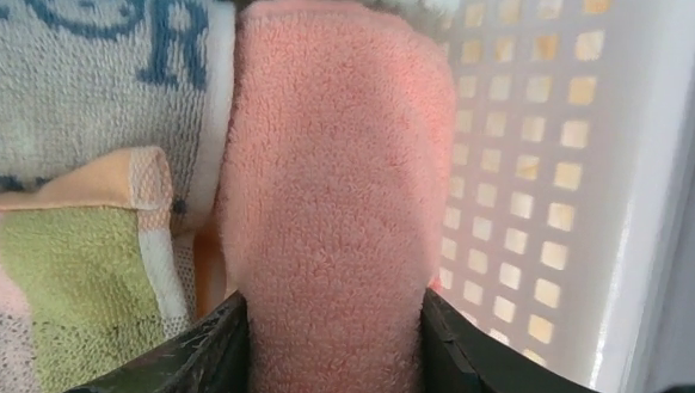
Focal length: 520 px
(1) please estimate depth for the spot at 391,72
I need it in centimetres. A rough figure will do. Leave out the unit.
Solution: 13
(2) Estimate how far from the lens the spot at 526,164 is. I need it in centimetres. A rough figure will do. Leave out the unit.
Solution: 14
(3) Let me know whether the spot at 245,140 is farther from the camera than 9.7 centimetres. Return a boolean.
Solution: True
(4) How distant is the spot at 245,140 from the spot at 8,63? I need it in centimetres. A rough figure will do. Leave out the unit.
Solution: 5
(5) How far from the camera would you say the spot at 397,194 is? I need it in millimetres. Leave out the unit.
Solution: 127
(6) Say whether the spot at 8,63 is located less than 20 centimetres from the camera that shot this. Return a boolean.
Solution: True
